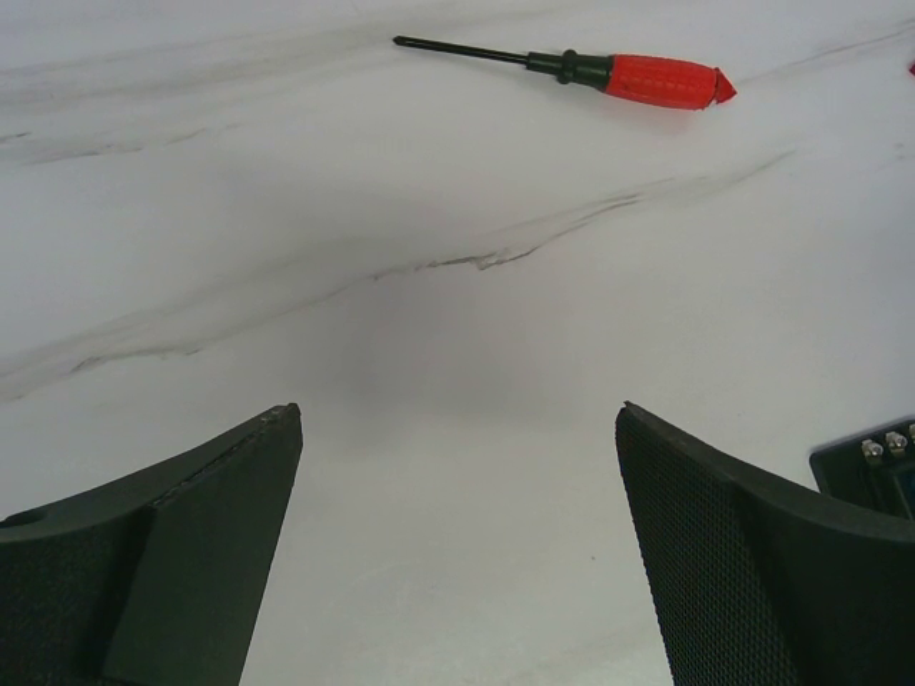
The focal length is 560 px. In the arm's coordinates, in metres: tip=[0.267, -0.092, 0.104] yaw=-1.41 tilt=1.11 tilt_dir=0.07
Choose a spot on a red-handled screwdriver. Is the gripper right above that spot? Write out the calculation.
Red-handled screwdriver: at (662, 82)
Going straight down, the gripper lands at: (402, 435)
Offset right in the picture ~ 0.126 m
Offset up in the picture ~ 0.177 m
Picture right, in the arm's axes = (cos(yaw), sin(yaw)) = (cos(-1.41), sin(-1.41)) = (0.160, -0.987)
Picture up, in the arm's axes = (-sin(yaw), cos(yaw)) = (0.987, 0.160)
Move = offset right * picture right + offset up * picture up = 0.126 * (0.160, -0.987) + 0.177 * (0.987, 0.160) = (0.195, -0.096) m
Goal = tip + move = (0.267, -0.092) + (0.195, -0.096) = (0.462, -0.188) m
Distance to move = sqrt(0.195**2 + (-0.096)**2) = 0.217 m
Lined up (within 0.02 m)? 0.217 >= 0.02, so no
